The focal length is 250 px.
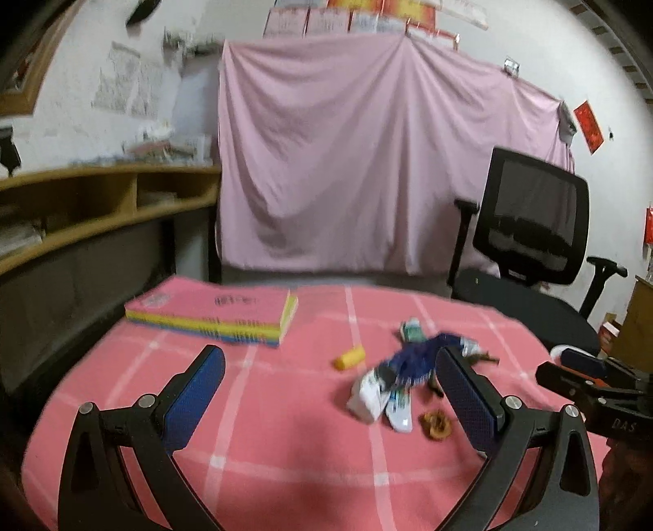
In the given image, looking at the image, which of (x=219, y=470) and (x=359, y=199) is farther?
(x=359, y=199)

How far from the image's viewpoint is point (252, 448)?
13.2 centimetres

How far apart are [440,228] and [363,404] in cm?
100.6

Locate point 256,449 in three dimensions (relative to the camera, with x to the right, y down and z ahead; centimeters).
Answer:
(-4.7, 11.4, 13.1)

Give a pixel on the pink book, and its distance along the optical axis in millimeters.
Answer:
(212,304), 289 millimeters

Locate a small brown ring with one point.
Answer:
[436, 422]

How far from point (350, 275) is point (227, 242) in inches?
22.33

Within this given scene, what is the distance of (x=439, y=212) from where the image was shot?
98.3 cm

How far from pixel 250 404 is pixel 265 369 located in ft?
0.147

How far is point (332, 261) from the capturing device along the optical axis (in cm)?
109.4

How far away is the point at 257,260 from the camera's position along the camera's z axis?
3.537 feet

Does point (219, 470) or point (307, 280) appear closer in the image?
point (219, 470)

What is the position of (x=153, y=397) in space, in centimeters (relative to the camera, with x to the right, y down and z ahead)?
(-5.8, 4.1, 6.1)

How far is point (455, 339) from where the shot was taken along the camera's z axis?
0.229 metres

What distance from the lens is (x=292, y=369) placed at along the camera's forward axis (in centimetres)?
21.4

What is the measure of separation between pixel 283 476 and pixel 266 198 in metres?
1.000

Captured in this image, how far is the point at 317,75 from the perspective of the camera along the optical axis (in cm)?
81.9

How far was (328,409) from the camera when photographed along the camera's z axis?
175 millimetres

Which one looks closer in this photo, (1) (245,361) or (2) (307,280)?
(1) (245,361)
